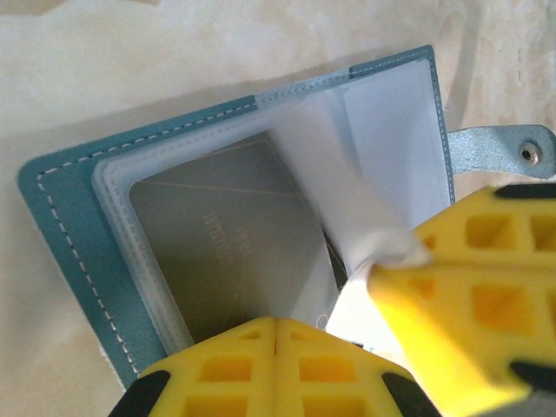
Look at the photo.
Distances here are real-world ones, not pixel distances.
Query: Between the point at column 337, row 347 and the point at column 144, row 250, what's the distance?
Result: 0.048 metres
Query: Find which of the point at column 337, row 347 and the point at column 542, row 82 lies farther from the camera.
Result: the point at column 542, row 82
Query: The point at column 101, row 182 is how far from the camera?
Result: 0.072 metres
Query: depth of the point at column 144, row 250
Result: 0.077 metres
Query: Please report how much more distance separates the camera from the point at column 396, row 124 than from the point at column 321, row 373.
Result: 0.063 metres
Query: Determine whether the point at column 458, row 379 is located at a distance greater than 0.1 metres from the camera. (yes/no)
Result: no
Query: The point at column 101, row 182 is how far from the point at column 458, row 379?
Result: 0.084 metres
